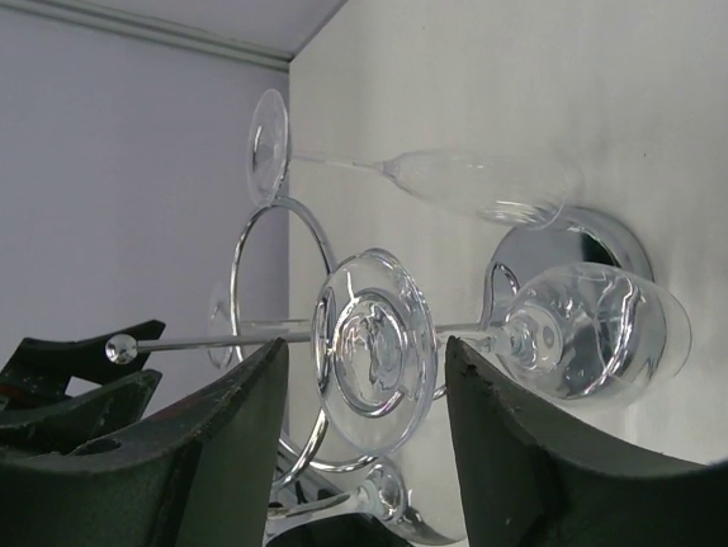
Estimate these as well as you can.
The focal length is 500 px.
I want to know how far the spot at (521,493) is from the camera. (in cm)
7.1
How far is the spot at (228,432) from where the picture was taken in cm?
8.6
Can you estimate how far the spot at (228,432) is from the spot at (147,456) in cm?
2.1
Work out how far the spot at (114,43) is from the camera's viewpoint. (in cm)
83.4
